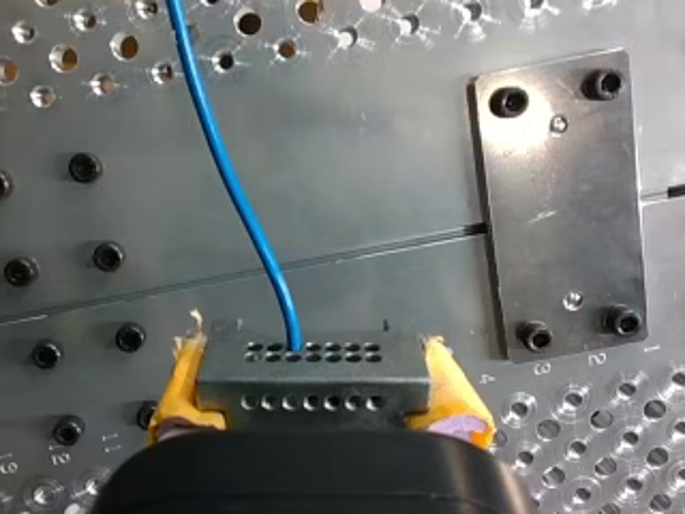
**how long the bolted metal plate at (553,133) is?**
9.8 centimeters.

**I'd like the distance from the camera to the bolted metal plate at (553,133).**
21.2 centimeters.

**How broad is the bolted metal plate at (553,133)?**
5.0 centimeters.

